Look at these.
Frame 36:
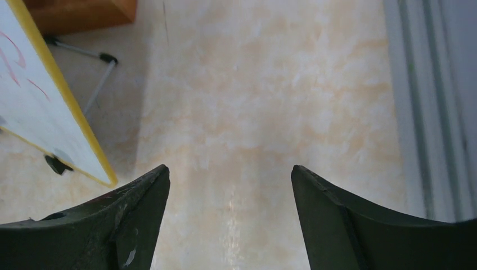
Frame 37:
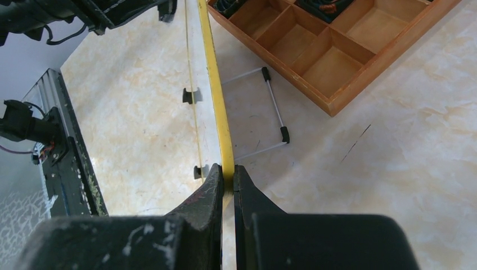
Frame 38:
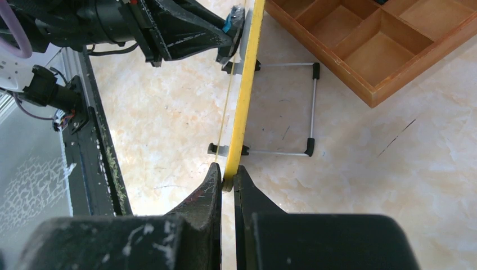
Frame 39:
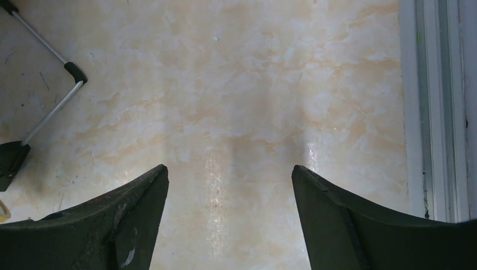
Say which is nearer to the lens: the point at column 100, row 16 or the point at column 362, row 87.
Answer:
point at column 362, row 87
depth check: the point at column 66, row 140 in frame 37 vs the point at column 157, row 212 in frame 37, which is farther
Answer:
point at column 66, row 140 in frame 37
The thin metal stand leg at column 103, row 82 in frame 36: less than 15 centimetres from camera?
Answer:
No
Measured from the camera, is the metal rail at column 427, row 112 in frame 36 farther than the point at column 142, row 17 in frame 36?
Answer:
No
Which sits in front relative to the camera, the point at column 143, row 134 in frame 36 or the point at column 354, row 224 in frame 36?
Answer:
point at column 354, row 224 in frame 36
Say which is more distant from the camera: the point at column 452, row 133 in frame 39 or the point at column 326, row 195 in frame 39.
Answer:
point at column 452, row 133 in frame 39
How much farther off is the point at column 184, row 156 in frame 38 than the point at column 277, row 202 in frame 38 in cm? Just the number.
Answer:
11
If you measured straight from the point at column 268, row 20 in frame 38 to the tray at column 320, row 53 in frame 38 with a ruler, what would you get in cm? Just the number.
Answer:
15
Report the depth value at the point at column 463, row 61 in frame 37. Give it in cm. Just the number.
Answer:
30
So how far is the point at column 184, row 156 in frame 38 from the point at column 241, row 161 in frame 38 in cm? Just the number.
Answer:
12
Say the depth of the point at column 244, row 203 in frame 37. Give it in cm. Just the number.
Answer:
9
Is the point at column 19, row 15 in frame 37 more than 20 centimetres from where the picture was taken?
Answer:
Yes
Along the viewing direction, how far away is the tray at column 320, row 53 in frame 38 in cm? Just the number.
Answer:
36
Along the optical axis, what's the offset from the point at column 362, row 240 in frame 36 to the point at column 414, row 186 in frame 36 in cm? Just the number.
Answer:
17
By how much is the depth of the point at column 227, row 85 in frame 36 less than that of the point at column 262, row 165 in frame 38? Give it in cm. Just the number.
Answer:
9
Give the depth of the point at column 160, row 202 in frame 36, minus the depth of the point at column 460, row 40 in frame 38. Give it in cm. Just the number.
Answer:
-16
